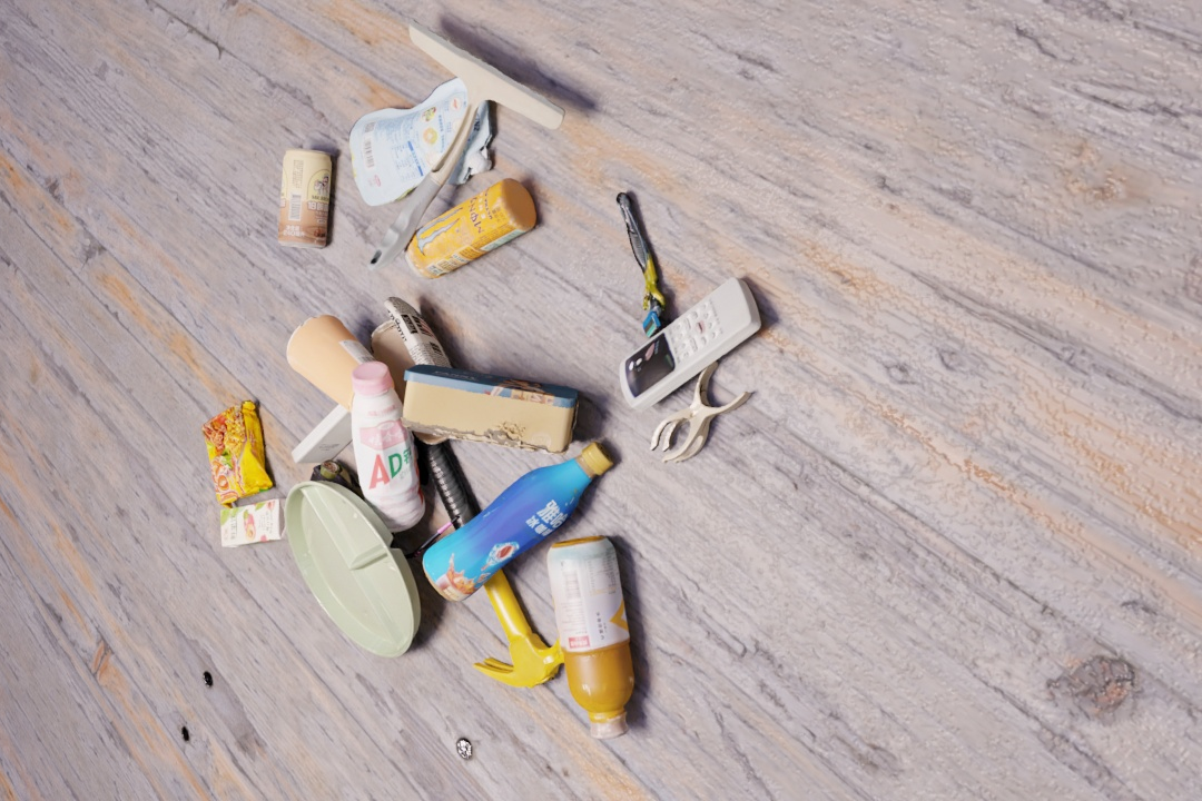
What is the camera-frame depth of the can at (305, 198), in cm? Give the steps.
Opposite edges: (308, 149), (301, 247)
Actual size parallel to the image plane: about 11.9 cm
Size in the image = sqrt((308 - 301)^2 + (247 - 149)^2) = 98 px
Focal length: about 1020 px
Depth = focal length * actual size / size in the image = 1020 * 11.9 / 98 = 123.9 cm
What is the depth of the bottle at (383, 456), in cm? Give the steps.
Opposite edges: (366, 362), (399, 532)
Actual size parallel to the image plane: about 18.8 cm
Size in the image = sqrt((399 - 366)^2 + (532 - 362)^2) = 173 px
Depth = focal length * actual size / size in the image = 1020 * 18.8 / 173 = 110.8 cm
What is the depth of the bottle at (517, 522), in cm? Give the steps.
Opposite edges: (432, 585), (605, 451)
Actual size parallel to the image plane: about 22.0 cm
Size in the image = sqrt((605 - 432)^2 + (585 - 451)^2) = 219 px
Depth = focal length * actual size / size in the image = 1020 * 22.0 / 219 = 102.5 cm
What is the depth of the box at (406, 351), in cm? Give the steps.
Opposite edges: (386, 320), (446, 439)
Actual size parallel to the image plane: about 14.6 cm
Size in the image = sqrt((446 - 386)^2 + (439 - 320)^2) = 133 px
Depth = focal length * actual size / size in the image = 1020 * 14.6 / 133 = 112.0 cm
